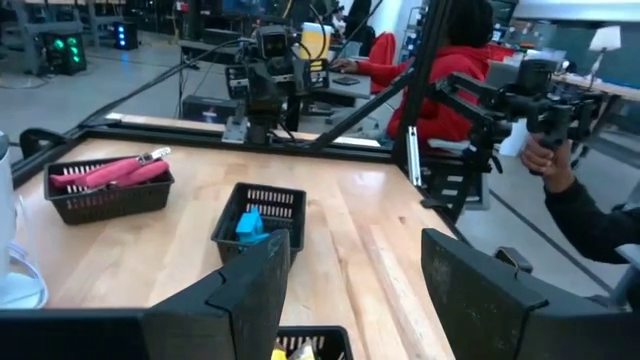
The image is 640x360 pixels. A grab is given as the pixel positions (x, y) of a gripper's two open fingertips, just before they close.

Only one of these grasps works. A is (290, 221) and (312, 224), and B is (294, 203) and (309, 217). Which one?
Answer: A

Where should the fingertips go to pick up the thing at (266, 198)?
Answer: [[209, 224], [268, 236]]

